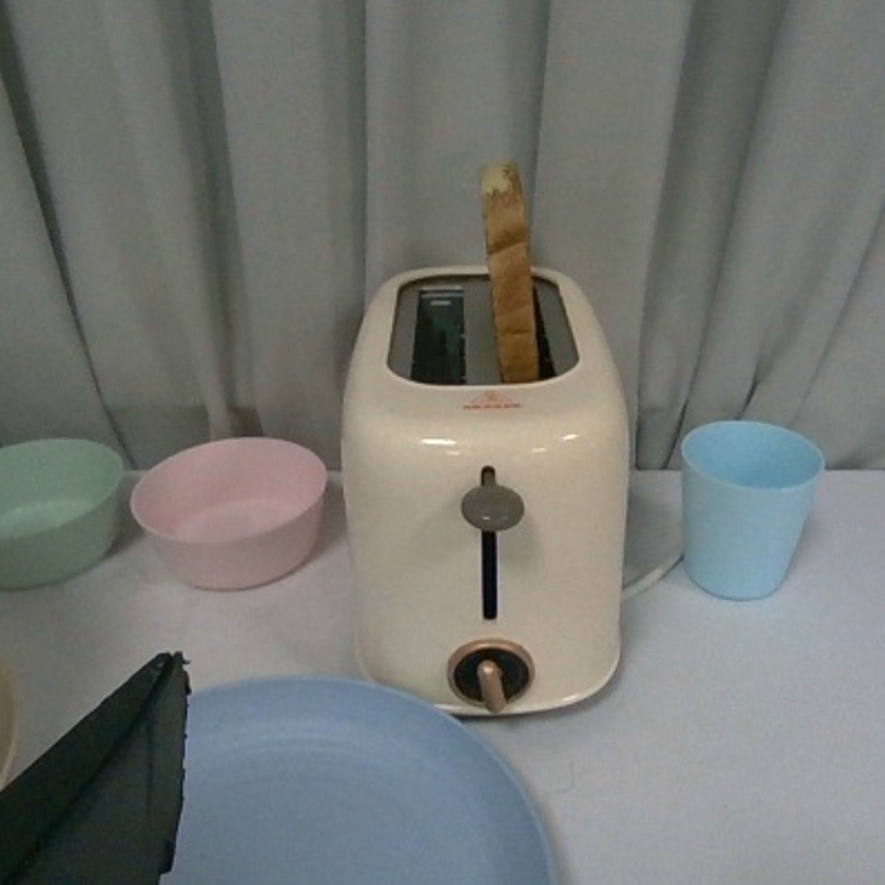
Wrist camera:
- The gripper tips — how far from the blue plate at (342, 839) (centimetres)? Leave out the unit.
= 31.2
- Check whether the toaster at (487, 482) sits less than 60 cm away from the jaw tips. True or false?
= True.
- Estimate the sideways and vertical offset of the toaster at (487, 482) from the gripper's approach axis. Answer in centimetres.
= right: 0.9; down: 11.7
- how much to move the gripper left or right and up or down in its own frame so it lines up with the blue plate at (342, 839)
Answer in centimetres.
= left: 5.1; down: 25.8
